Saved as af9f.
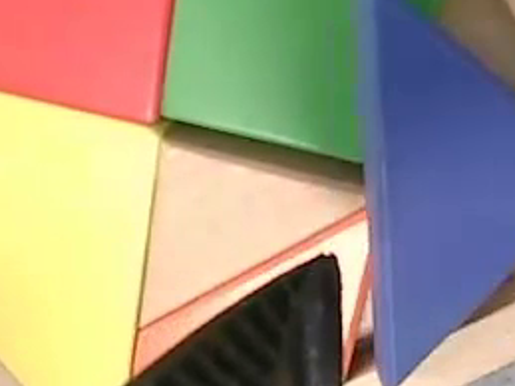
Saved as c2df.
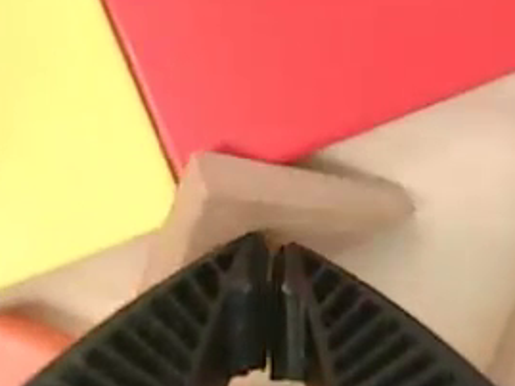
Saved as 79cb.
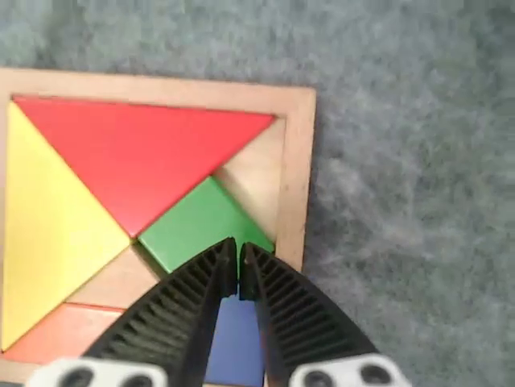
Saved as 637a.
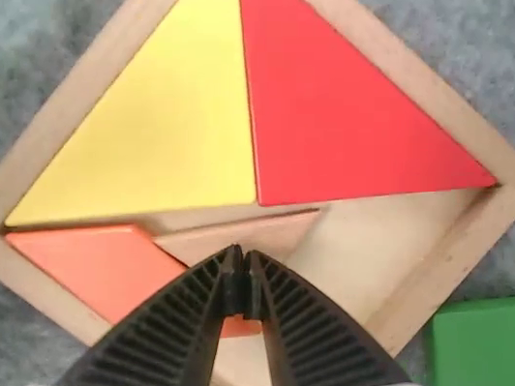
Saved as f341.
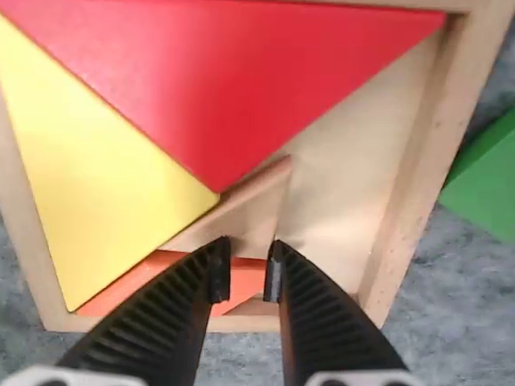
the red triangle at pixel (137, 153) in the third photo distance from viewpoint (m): 0.137
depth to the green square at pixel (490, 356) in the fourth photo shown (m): 0.137
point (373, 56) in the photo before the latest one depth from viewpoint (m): 0.123
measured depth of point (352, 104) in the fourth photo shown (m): 0.124
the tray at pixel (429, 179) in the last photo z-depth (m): 0.116
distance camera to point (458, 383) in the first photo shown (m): 0.154
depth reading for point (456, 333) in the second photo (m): 0.142
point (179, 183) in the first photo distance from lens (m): 0.146
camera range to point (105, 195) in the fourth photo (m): 0.127
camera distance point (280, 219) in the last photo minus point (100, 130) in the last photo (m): 0.032
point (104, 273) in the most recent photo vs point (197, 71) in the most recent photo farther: point (104, 273) in the most recent photo
